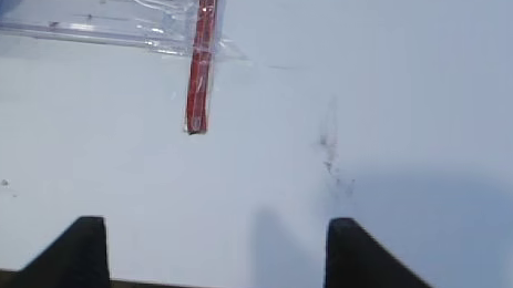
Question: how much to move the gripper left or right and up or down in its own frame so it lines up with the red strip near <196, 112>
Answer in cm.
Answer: left 1.0 / down 3.3

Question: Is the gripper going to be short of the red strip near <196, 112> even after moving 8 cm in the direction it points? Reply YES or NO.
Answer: YES.

